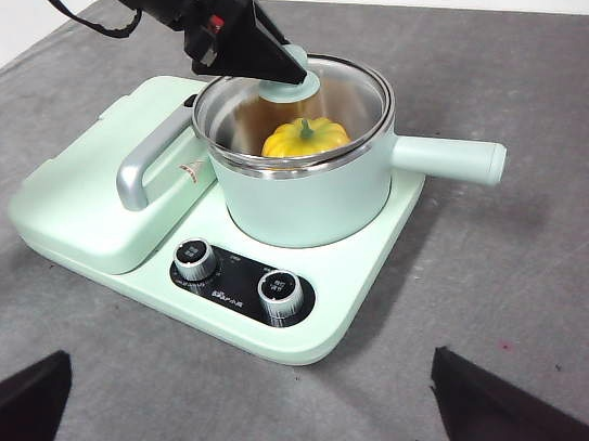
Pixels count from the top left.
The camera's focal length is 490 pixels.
* **gap fingertips the pumpkin at 307,137:** 0.338 m
